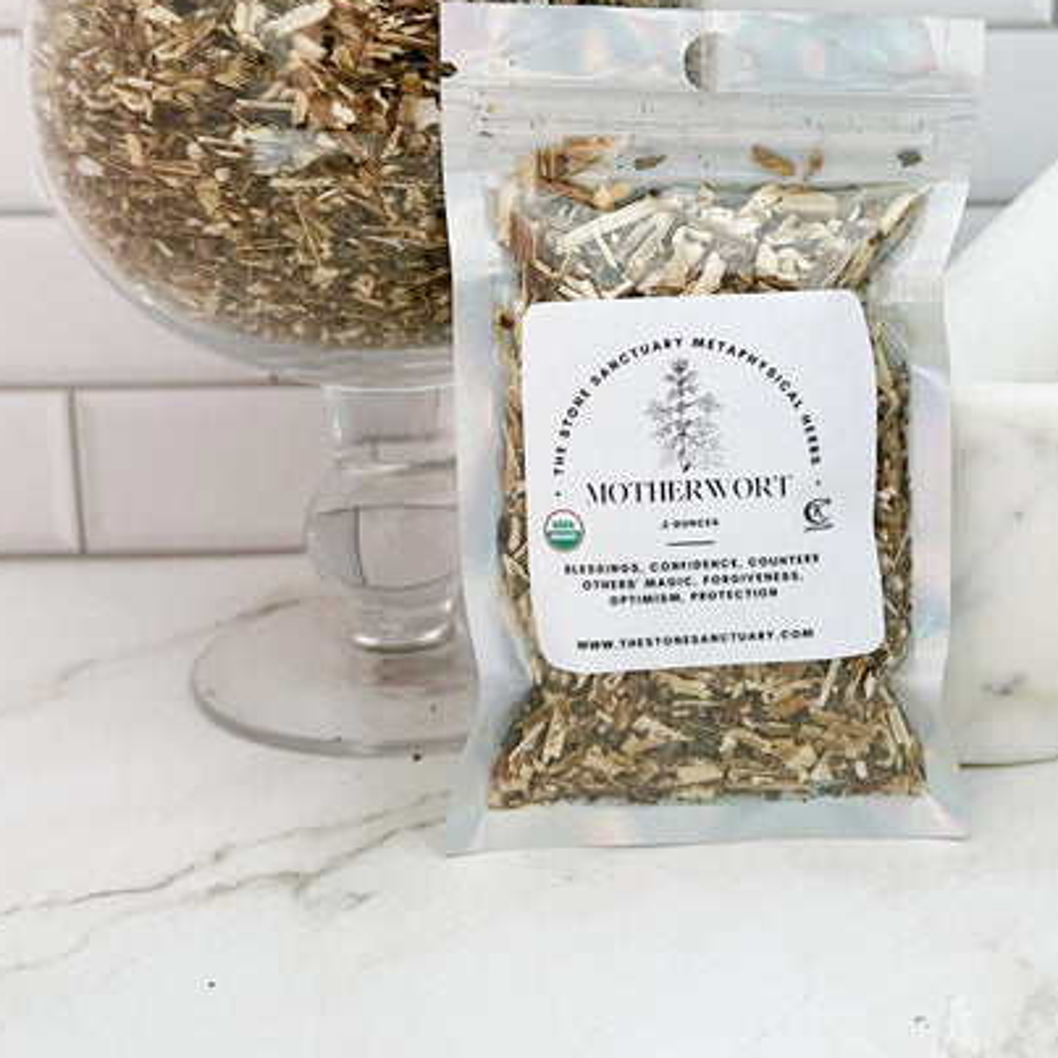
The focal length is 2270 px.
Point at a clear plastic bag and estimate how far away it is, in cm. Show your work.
Position in the image: (702, 423)
Edge pixels: (702, 14), (702, 833)
Size in the image = 833 - 14 = 819 px
Actual size ≈ 15.8 cm
Distance = focal length · actual size / size in the image = 2270 · 15.8 / 819 = 43.8 cm
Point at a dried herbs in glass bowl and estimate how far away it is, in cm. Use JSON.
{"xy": [326, 135], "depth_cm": 43.3}
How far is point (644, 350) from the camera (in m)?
0.431
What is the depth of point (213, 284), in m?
0.455
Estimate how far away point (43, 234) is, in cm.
60.4
